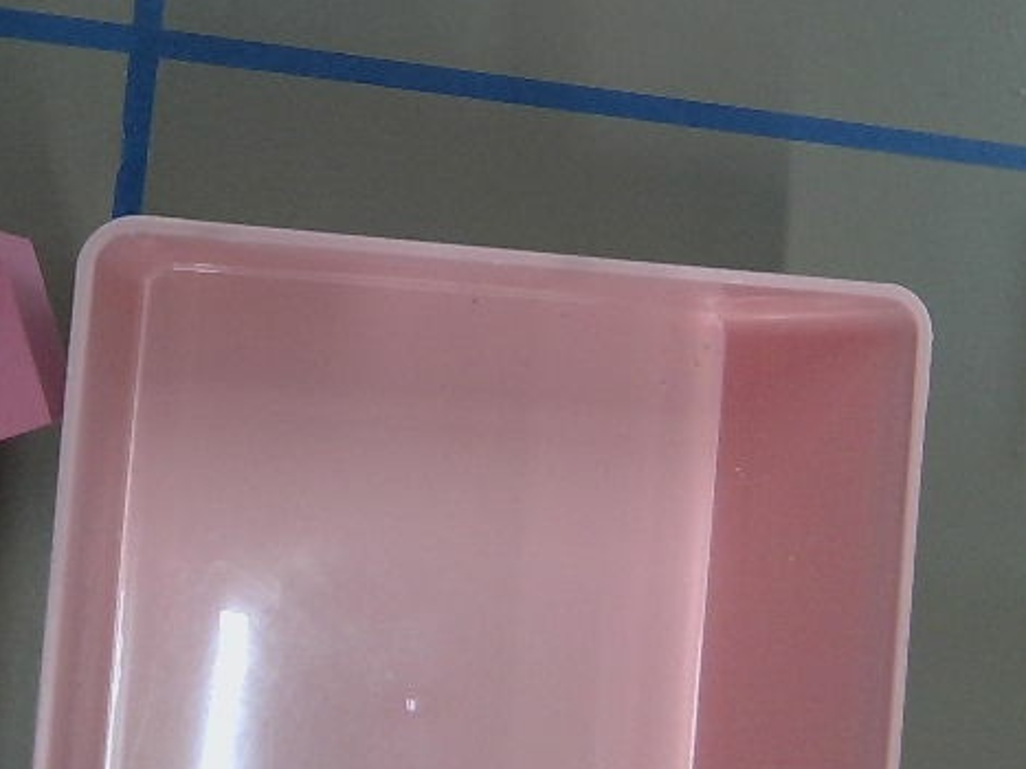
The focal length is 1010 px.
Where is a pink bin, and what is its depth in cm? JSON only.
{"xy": [436, 526], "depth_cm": 38.0}
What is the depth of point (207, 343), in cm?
36.6
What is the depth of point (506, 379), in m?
0.384
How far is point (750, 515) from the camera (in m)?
0.376
